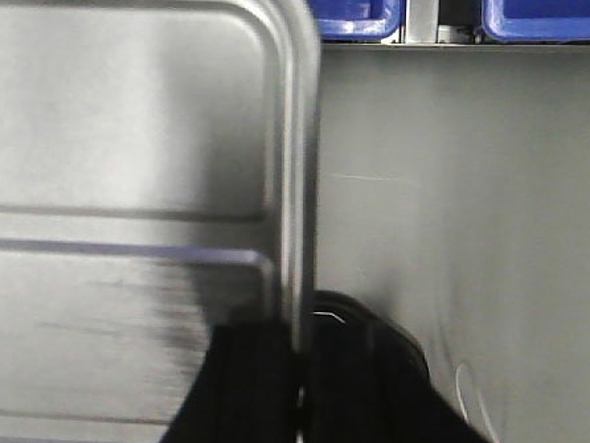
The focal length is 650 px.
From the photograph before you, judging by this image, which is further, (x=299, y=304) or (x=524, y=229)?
(x=524, y=229)

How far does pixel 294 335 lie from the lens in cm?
11.4

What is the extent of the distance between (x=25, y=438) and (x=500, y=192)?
86.6cm

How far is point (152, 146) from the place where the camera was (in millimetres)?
123

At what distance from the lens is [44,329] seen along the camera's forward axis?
5.31 inches

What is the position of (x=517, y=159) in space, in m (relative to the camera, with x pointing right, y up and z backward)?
(0.314, 0.088, -0.925)

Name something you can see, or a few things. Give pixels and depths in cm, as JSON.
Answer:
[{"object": "silver tray", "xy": [69, 161], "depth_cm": 12.5}]

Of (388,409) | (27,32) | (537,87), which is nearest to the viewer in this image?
(388,409)

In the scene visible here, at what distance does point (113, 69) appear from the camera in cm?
12.1

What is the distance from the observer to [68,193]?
0.414 feet

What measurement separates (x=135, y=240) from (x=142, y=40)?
38mm

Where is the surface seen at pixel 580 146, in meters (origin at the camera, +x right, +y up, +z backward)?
(0.398, 0.106, -0.919)

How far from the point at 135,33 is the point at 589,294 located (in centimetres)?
94.1

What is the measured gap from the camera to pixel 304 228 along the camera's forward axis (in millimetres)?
125

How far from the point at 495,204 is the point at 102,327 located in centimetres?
86.4

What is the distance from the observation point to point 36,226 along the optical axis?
0.425 feet

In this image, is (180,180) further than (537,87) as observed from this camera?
No

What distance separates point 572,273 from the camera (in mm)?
937
